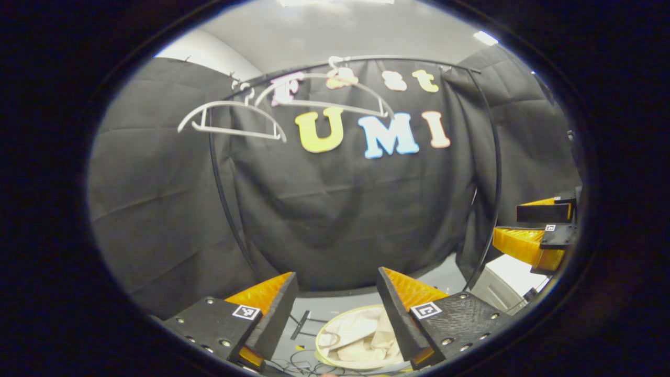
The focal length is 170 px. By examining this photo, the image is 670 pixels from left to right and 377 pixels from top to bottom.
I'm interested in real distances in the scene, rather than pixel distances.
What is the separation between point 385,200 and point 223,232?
3.165ft

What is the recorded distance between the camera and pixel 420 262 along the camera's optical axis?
3.331ft

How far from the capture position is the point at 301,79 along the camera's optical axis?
0.977m

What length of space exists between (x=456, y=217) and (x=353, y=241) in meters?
0.757

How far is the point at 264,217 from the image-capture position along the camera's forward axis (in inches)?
37.32

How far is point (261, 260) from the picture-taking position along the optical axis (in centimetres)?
97.0

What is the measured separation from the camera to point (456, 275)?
3.147 ft

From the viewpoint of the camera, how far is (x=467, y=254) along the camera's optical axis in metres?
0.978

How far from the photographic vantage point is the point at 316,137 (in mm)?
960

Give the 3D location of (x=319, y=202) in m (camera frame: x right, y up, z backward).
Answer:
(-0.083, -0.080, -0.944)

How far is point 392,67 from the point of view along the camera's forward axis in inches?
34.28

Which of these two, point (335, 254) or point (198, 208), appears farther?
point (335, 254)

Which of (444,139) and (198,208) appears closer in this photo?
(198,208)

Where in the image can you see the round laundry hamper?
(325, 358)

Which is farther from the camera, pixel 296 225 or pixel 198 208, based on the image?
pixel 296 225

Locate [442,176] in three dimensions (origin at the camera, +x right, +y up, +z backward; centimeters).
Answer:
(66.6, 9.6, -87.3)

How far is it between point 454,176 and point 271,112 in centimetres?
129.8

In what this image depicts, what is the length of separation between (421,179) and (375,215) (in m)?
0.372
